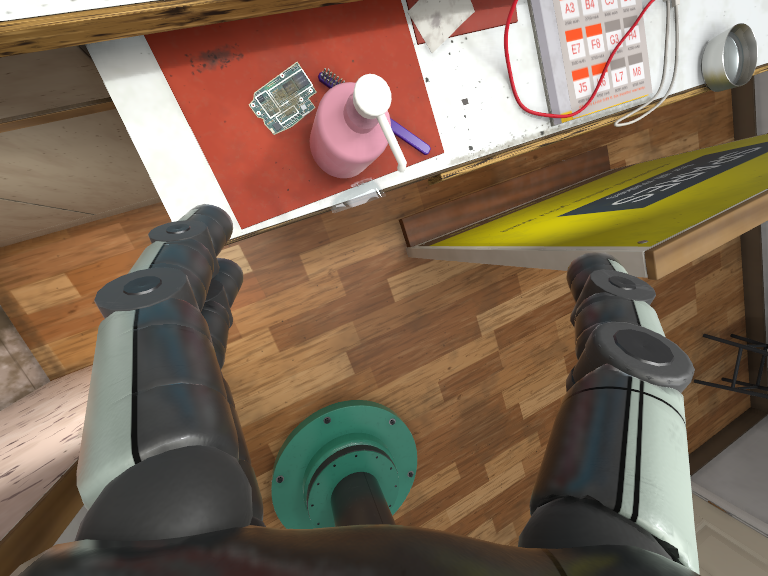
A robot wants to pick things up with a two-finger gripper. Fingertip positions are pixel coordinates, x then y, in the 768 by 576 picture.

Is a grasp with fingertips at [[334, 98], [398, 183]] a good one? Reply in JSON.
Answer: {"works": true}

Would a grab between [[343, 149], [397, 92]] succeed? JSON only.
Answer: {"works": true}

